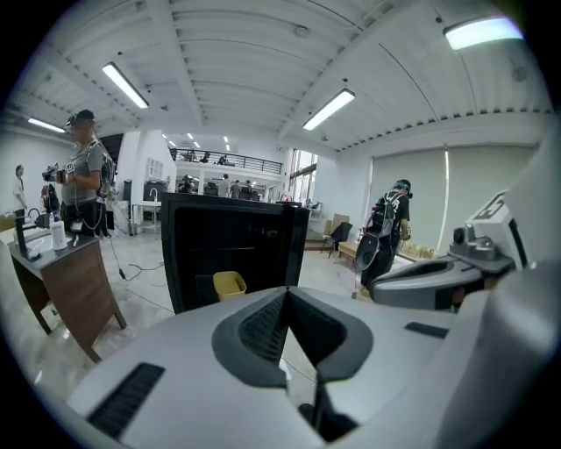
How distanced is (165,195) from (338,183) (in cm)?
413.8

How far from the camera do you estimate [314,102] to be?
69.92 inches

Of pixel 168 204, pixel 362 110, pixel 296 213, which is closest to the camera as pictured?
pixel 168 204

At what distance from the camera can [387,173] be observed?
8.137 feet

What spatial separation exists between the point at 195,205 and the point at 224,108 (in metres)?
3.093

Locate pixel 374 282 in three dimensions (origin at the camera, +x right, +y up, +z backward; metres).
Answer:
(0.102, -0.065, -0.120)

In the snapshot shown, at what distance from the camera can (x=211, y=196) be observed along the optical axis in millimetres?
306

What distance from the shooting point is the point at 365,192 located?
2884 mm

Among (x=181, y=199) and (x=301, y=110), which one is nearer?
(x=181, y=199)

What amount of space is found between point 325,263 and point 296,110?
305.5 cm

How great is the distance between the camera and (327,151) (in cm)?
351.4

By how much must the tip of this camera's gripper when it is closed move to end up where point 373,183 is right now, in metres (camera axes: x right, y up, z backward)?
(2.303, 1.056, -2.740)

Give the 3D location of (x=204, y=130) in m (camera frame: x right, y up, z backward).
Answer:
(-1.868, 2.277, -2.555)

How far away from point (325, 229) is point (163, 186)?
15.165 feet

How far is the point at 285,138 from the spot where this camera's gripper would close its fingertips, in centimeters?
370.2

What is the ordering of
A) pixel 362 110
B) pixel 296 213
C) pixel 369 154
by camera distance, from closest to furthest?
pixel 296 213, pixel 362 110, pixel 369 154

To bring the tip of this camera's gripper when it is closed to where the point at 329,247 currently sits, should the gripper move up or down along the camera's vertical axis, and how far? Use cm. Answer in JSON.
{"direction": "down", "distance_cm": 56.6}

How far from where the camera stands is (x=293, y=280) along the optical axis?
43.0 centimetres

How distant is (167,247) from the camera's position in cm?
26.8

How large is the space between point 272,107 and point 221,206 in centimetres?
282.7

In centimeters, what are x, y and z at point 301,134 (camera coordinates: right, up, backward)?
(50.4, 229.8, -301.4)

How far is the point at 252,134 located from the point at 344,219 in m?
3.262

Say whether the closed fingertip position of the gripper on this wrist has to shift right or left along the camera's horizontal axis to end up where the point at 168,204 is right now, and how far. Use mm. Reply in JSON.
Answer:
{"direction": "left", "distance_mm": 275}

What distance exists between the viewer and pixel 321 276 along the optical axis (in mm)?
2059

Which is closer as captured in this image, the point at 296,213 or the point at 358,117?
the point at 296,213

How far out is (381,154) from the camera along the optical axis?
8.212ft
